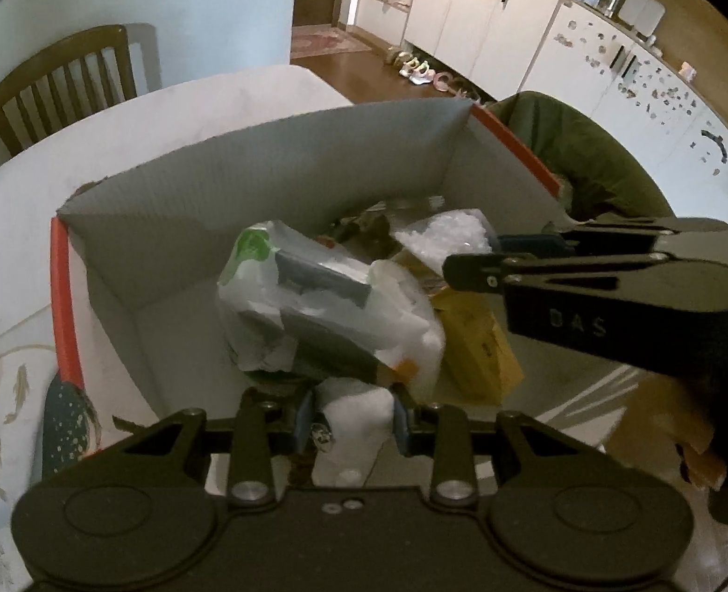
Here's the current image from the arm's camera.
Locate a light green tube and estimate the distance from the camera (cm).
Not in the image.
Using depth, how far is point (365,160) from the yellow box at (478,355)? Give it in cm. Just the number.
14.8
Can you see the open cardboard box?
Yes.
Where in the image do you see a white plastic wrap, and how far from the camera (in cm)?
(357,411), 12.8 cm
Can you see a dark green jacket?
Yes.
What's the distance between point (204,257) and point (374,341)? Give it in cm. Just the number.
13.8
